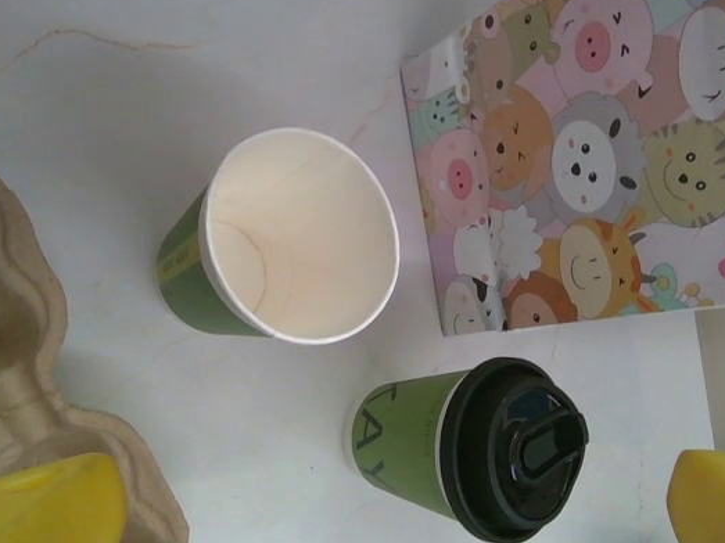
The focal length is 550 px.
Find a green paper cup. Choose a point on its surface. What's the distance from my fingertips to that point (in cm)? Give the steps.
Where the fingertips would meet: pixel (395, 480), depth ≈ 9.4 cm
Green paper cup: pixel (282, 254), depth ≈ 30.3 cm
Forward = object depth − fingertip depth = 30.3 − 9.4 = 20.9 cm
Right of the fingertips ≈ -5.9 cm
Down from the fingertips ≈ -4.8 cm
Distance = √(forward² + right² + down²) = √(20.9² + (-5.9)² + (-4.8)²) = 22.2 cm
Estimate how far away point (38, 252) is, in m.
0.212
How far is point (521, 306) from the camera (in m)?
0.330
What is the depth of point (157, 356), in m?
0.277
